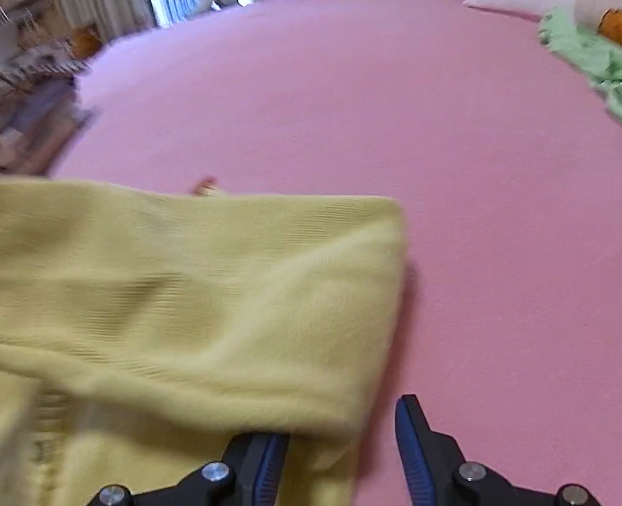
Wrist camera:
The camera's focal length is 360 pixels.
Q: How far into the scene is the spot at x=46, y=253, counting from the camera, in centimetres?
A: The spot at x=46, y=253 sits about 13 centimetres away.
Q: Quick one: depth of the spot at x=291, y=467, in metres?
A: Its depth is about 0.12 metres.
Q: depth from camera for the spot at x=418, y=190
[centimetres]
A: Around 22 centimetres.
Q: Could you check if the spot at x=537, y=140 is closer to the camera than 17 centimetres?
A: No
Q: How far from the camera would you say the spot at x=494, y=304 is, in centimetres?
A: 16 centimetres or so.
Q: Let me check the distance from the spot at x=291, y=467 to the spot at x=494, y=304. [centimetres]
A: Around 12 centimetres.
